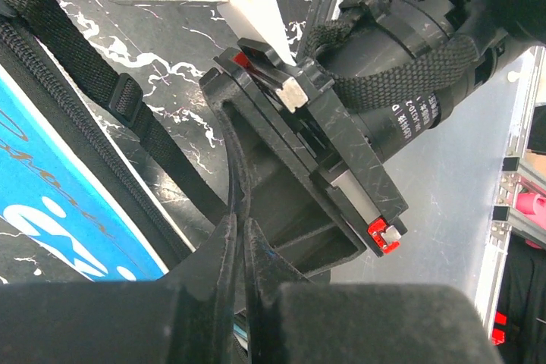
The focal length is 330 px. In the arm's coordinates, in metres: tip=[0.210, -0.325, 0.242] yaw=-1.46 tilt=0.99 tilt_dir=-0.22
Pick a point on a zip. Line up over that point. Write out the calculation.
Zip: pixel (29, 62)
Where the gripper would land: (147, 208)
Gap right in the image ≈ -0.079 m
Gap up in the image ≈ 0.051 m
Image right, in the arm's axes = (cos(yaw), sin(yaw)) = (cos(-1.46), sin(-1.46)) = (0.111, -0.994)
Image up, in the arm's axes = (-sin(yaw), cos(yaw)) = (0.994, 0.111)
Move = gap right · image right + gap up · image up = -0.079 · (0.111, -0.994) + 0.051 · (0.994, 0.111) = (0.042, 0.084) m
Target = tip + move = (0.210, -0.325) + (0.042, 0.084) = (0.252, -0.241) m
Length of the move = √(0.042² + 0.084²) = 0.094 m
Lined up to begin with (within 0.02 m)? 0.094 ≥ 0.02, so no
